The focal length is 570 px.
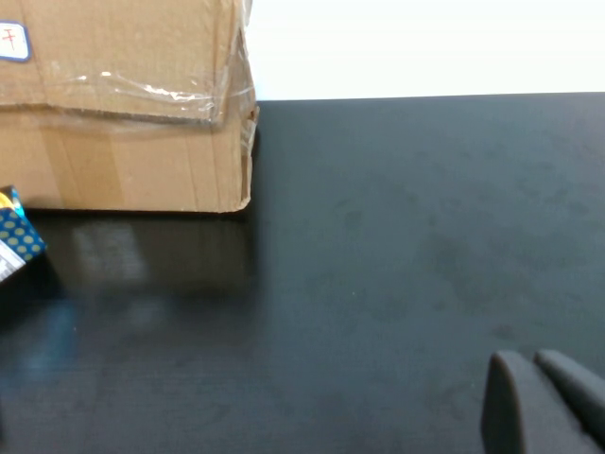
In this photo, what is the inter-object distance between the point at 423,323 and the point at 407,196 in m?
0.144

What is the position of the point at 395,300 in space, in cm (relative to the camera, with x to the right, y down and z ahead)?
(6.7, 4.3, 40.7)

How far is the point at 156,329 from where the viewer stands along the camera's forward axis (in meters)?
0.383

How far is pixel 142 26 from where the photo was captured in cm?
36.6

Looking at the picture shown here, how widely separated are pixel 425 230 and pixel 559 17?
30.8 cm

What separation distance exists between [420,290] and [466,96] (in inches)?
12.02

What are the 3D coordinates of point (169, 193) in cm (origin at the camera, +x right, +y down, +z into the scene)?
(-10.6, -3.7, 46.6)

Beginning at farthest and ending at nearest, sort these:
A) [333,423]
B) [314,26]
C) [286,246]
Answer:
[314,26] > [286,246] > [333,423]

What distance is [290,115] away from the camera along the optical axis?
23.23 inches

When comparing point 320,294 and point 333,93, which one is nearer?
point 320,294

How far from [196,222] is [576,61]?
454mm

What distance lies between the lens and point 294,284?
41.7 centimetres

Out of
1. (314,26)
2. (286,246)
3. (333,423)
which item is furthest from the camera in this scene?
(314,26)

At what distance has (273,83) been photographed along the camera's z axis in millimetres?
630

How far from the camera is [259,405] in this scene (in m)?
0.341

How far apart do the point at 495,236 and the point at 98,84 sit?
1.044ft

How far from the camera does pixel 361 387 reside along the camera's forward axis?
351mm

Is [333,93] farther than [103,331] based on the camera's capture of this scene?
Yes

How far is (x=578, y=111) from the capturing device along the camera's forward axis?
0.615 m

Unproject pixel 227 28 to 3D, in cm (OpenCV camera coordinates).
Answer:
(-4.7, -13.4, 36.7)

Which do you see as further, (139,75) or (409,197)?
(409,197)

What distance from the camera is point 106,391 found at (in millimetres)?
346

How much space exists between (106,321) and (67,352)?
32 mm
